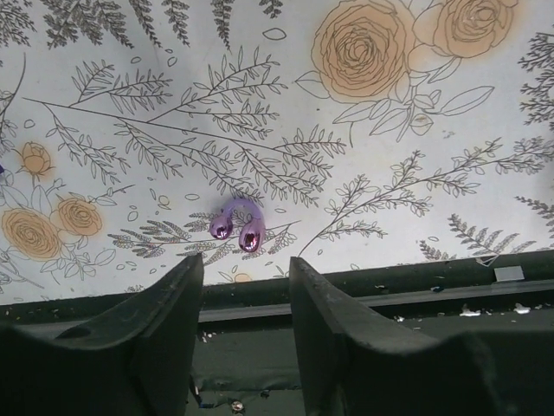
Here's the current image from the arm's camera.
How far must I translate sideways so my jaws align with the glossy purple earbud? Report lengths in mm.
Left: 13 mm
Moving forward 17 mm along where it's aimed, does the hand stay short of the glossy purple earbud? Write 1 for yes and 0 for no.
1
